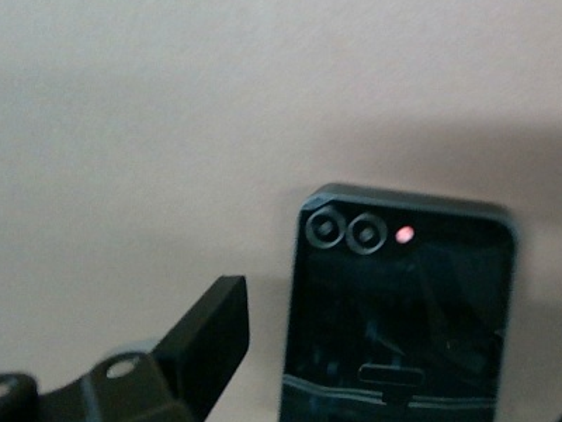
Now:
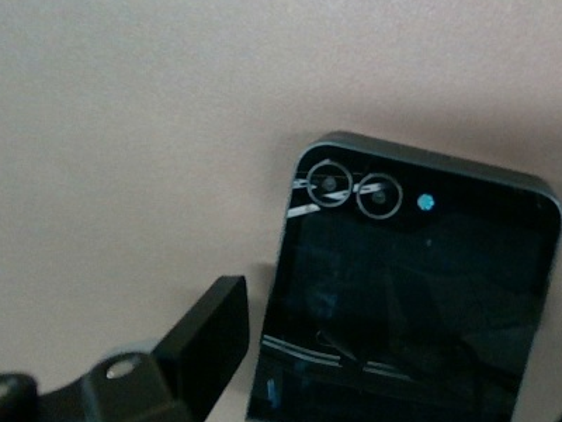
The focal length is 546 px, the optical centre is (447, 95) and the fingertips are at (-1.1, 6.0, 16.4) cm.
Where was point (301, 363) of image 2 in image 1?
[315, 398]
